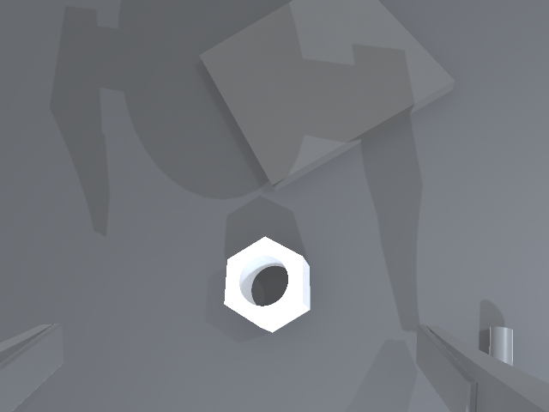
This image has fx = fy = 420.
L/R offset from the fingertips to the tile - right 1 inch
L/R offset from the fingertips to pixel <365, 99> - right 2 inches
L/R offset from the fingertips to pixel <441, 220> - right 3 inches
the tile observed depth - 7 inches
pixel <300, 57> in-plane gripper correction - right 1 inch, up 4 inches
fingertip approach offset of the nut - 1 inch
